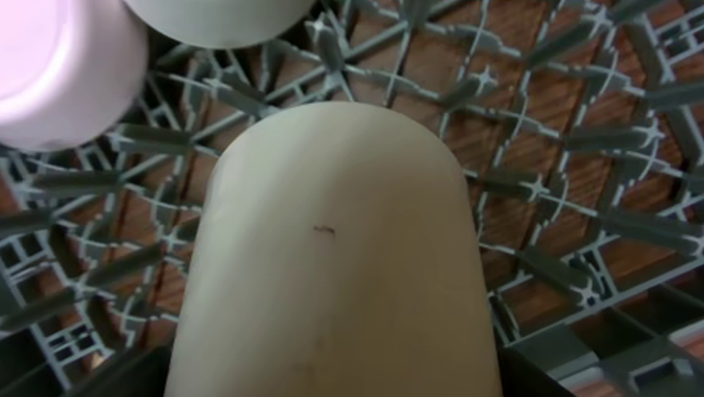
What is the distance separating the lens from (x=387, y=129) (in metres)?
0.10

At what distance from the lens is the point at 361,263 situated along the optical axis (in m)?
0.08

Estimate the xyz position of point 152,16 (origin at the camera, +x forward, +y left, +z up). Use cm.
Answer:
(21.6, 9.7, 8.9)

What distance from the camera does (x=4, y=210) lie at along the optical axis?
29.8cm

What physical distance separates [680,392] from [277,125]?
0.713ft

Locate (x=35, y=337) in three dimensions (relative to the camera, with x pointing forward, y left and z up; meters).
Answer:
(0.289, 0.211, -0.093)

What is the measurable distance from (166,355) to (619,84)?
270 mm

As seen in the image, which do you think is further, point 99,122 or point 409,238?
point 99,122

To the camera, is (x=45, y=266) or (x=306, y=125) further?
(x=45, y=266)

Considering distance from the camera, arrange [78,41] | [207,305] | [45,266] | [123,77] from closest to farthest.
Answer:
[207,305], [78,41], [123,77], [45,266]

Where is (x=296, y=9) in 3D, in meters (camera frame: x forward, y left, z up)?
(0.229, 0.028, 0.096)

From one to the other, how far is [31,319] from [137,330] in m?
0.07

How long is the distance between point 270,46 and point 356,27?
0.06 m

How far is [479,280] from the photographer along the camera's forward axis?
0.10 meters

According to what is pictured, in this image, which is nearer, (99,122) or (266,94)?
(99,122)

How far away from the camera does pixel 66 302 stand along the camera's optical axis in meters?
0.26

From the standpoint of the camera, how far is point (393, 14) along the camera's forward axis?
0.27m

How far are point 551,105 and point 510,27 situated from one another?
54mm

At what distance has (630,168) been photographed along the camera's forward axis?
0.26 metres

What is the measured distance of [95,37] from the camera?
20.1 cm

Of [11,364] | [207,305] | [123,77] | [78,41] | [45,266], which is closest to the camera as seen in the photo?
[207,305]

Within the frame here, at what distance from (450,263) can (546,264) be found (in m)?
0.17

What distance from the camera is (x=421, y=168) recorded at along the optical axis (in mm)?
96
